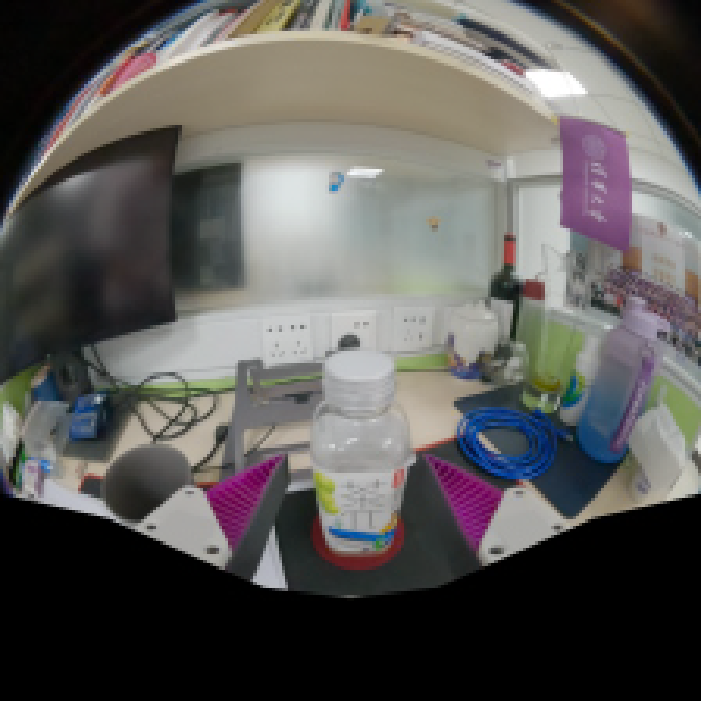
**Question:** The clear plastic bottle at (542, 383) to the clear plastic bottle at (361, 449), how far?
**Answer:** 38.8 cm

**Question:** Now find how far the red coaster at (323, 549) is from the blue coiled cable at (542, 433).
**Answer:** 33.5 cm

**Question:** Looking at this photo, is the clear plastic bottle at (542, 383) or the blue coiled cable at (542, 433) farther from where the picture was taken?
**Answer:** The clear plastic bottle

